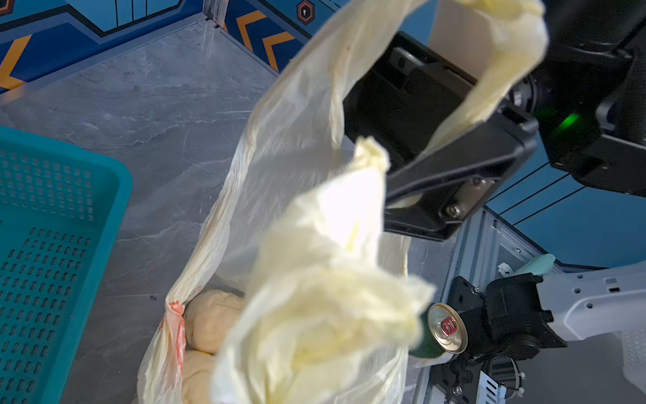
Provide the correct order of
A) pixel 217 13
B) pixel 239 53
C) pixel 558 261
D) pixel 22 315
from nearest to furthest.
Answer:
pixel 22 315, pixel 239 53, pixel 217 13, pixel 558 261

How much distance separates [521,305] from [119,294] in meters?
0.508

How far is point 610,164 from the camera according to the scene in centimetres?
24.6

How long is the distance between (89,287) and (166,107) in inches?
14.20

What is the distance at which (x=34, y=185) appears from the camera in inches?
11.92

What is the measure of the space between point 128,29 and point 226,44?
0.660 ft

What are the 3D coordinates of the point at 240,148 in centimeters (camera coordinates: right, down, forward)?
(-3.8, -2.2, 13.6)

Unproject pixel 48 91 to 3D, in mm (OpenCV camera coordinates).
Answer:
(-428, -163, 418)

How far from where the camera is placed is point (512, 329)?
1.487 ft

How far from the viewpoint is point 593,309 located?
0.409 meters

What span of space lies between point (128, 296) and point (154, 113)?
29.9cm

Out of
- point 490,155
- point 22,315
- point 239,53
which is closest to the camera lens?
point 490,155

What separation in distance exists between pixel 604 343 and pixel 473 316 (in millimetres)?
383

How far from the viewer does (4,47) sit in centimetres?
37.2

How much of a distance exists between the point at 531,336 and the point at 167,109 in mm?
616

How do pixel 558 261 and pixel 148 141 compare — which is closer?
pixel 148 141

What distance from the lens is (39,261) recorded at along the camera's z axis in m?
0.307

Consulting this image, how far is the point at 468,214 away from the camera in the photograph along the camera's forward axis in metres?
0.183

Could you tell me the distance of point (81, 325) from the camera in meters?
0.225

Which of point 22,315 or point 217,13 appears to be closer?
point 22,315

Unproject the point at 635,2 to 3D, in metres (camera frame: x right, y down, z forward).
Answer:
(0.150, -0.092, 0.189)

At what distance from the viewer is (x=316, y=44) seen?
0.116m
